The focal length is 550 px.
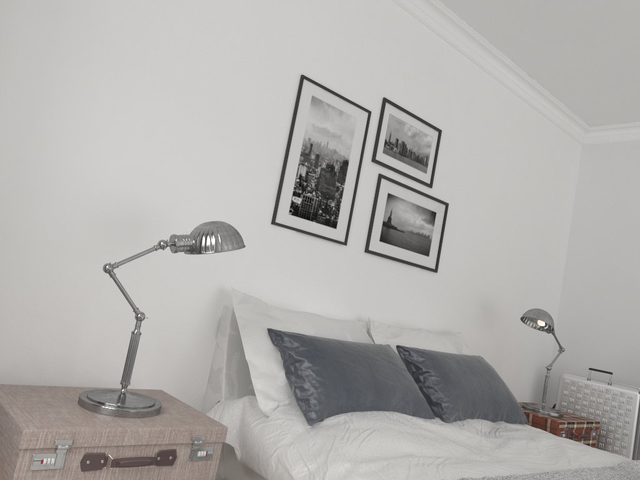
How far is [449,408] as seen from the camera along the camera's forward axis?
9.11ft

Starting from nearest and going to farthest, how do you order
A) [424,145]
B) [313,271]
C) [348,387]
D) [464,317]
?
[348,387] → [313,271] → [424,145] → [464,317]

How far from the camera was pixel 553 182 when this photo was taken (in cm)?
483

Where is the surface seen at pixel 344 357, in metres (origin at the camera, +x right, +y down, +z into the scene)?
(0.11, 0.52, 2.47)

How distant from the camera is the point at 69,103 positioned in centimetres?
218

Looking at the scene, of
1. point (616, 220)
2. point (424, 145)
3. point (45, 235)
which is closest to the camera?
point (45, 235)

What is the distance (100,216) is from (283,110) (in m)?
1.09

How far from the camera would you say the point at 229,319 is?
2.61 m

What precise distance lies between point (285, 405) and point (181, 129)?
4.26 feet

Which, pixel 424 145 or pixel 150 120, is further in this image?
pixel 424 145

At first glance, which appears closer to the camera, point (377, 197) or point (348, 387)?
point (348, 387)

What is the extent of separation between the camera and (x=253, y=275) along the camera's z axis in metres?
2.79

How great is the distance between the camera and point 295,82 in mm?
2911

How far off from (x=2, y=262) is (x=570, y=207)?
4.60 m

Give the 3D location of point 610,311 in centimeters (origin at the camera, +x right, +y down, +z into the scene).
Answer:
(245, 60, 468)

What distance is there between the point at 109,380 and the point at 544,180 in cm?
383

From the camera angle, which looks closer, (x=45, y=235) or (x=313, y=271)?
(x=45, y=235)

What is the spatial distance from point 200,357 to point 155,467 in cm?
91

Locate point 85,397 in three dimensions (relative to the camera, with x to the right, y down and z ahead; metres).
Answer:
(-0.76, 0.52, 1.81)

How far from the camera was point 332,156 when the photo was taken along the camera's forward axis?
310 cm

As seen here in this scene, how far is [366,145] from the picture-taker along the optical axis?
3.28m

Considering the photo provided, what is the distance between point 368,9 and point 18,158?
211 cm

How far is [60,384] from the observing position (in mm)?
2204
